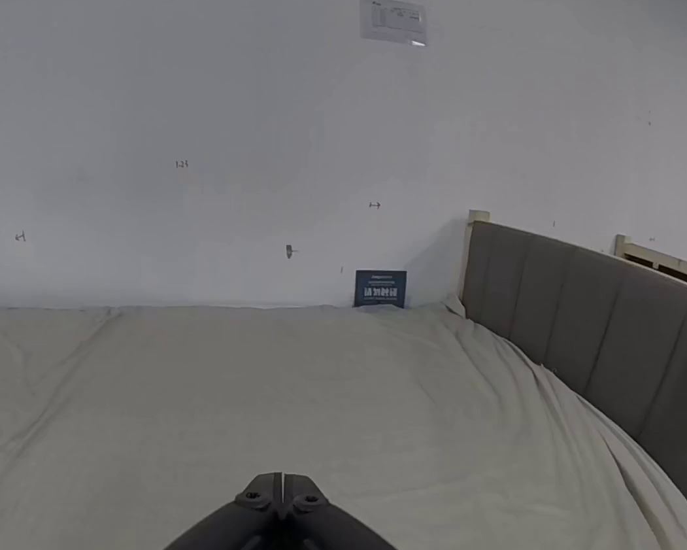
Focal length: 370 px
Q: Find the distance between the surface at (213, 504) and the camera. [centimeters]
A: ~38.4 cm.
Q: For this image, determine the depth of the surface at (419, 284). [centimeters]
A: ~129.1 cm.
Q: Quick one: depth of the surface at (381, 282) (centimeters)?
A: ~126.4 cm.
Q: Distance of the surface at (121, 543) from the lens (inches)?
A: ~11.5 in.
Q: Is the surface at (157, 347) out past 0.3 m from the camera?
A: Yes.
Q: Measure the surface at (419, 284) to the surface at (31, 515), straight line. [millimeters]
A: ~1232 mm.
